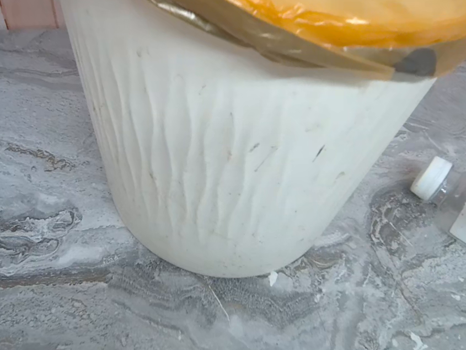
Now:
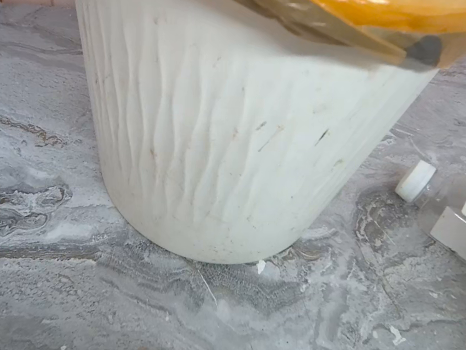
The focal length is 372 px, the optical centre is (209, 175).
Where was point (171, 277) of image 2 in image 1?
[182, 295]
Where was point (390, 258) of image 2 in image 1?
[408, 261]
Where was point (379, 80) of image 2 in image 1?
[372, 95]
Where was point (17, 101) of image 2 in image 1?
[26, 127]
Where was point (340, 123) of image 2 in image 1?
[336, 138]
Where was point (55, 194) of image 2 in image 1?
[66, 217]
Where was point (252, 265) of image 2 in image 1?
[264, 277]
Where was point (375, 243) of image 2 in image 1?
[391, 246]
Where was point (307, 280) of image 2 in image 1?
[321, 289]
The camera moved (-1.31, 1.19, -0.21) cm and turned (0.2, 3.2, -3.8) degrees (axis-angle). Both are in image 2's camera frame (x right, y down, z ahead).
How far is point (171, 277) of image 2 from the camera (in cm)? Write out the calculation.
In image 1: (182, 295)
Lens distortion: small, but non-square pixels can throw off triangulation
Depth ~ 29.2 cm
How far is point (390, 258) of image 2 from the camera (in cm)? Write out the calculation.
In image 1: (408, 261)
Lens distortion: small, but non-square pixels can throw off triangulation
Depth ~ 34.2 cm
